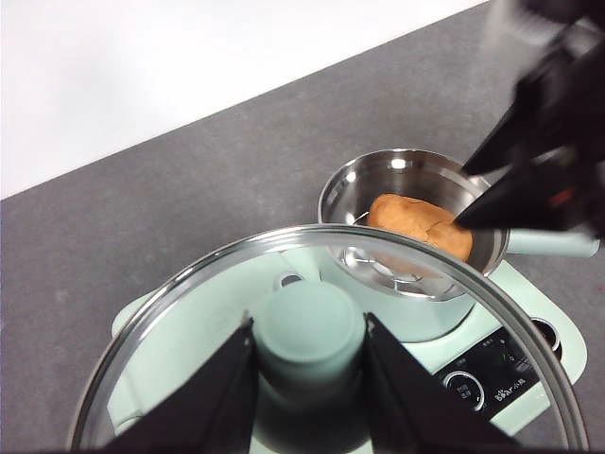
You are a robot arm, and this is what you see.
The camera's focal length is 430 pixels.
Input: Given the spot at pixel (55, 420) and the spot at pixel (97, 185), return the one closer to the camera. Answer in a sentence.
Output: Comparing how far the spot at pixel (55, 420) and the spot at pixel (97, 185) are from the camera, the nearer is the spot at pixel (55, 420).
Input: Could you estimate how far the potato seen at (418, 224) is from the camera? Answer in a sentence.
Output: The scene depth at the potato seen at (418, 224) is 36.7 centimeters.
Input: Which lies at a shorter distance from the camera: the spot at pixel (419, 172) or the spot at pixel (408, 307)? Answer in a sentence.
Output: Between the spot at pixel (419, 172) and the spot at pixel (408, 307), the one closer to the camera is the spot at pixel (408, 307).
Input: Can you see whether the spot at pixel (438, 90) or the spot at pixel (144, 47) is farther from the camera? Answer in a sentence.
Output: Given the spot at pixel (438, 90) and the spot at pixel (144, 47), the farther one from the lens is the spot at pixel (438, 90).
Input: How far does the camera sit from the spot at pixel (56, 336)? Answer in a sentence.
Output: The camera sees the spot at pixel (56, 336) at a depth of 45.3 centimeters.
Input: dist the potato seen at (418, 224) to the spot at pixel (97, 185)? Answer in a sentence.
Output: The distance from the potato seen at (418, 224) to the spot at pixel (97, 185) is 44.4 centimeters.
